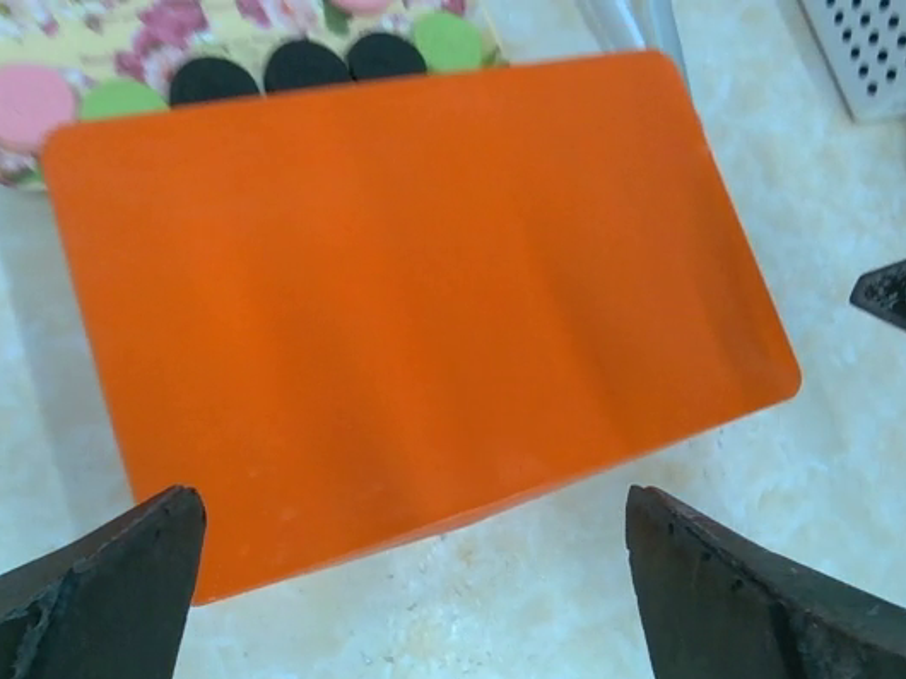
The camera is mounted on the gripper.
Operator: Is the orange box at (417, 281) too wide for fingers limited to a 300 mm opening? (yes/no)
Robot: No.
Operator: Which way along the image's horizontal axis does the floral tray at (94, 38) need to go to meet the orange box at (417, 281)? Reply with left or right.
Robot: Right.
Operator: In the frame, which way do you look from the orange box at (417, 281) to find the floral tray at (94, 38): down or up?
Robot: Up.
